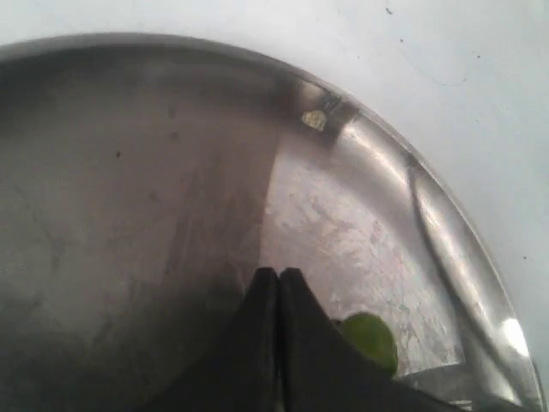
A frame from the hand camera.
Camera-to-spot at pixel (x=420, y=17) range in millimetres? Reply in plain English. Estimated at 222 millimetres.
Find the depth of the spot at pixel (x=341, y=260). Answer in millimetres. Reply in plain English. Depth: 150 millimetres.
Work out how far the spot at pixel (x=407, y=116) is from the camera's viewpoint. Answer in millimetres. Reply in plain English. 194 millimetres.
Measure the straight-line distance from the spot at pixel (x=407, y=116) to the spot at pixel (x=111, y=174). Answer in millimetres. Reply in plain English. Roughly 135 millimetres.
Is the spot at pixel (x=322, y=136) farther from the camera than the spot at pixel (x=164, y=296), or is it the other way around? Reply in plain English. It would be the spot at pixel (x=322, y=136).
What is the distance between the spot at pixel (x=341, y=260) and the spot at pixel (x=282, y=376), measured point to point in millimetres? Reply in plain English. About 61 millimetres.
